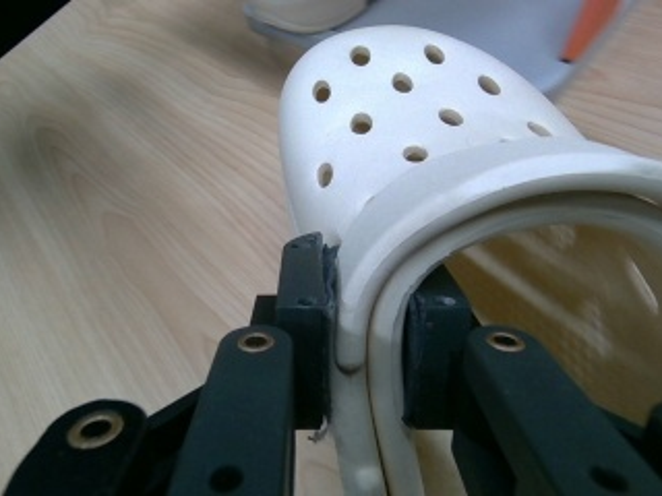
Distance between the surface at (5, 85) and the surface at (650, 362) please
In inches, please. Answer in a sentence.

A string stretched from the surface at (5, 85) to the surface at (650, 362) would measure 21.3 inches.

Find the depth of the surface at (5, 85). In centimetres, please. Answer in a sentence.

Measured from the camera, the surface at (5, 85) is 42.4 centimetres away.

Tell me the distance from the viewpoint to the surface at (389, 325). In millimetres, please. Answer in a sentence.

The z-distance from the camera to the surface at (389, 325) is 83 millimetres.

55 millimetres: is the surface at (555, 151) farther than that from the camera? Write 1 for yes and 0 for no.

1

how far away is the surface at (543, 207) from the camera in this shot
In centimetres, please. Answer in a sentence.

The z-distance from the camera to the surface at (543, 207) is 8.1 centimetres.

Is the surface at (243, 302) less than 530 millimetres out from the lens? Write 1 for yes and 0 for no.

1

